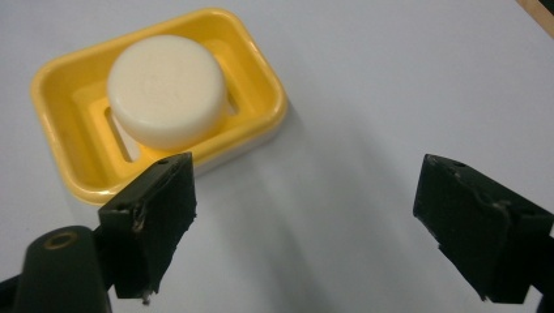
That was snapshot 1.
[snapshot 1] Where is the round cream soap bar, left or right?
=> Left.
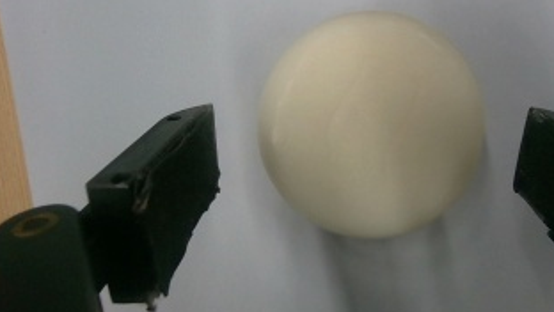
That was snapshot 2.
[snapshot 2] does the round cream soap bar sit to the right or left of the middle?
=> Right.
